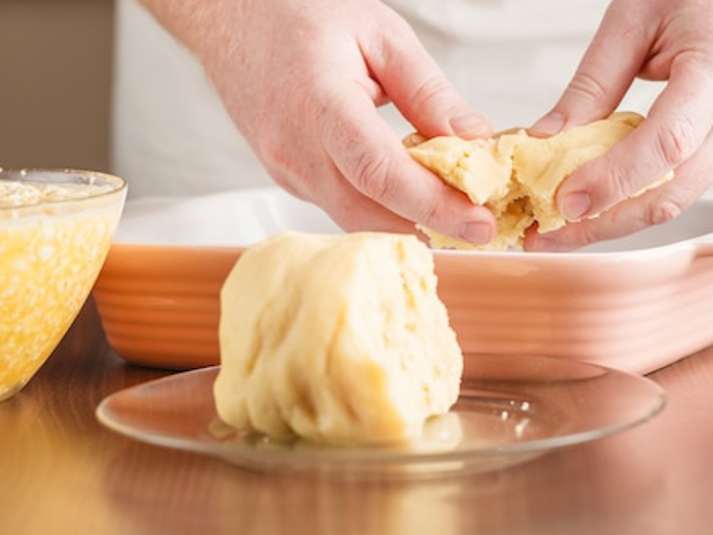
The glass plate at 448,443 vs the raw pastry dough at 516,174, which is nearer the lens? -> the glass plate
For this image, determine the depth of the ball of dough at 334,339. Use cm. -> 76.8 cm
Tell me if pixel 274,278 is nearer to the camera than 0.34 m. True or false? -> false
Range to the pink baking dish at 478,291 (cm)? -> 88.0 cm
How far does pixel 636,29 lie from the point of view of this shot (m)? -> 1.007 m
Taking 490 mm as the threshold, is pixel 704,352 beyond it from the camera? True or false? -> true
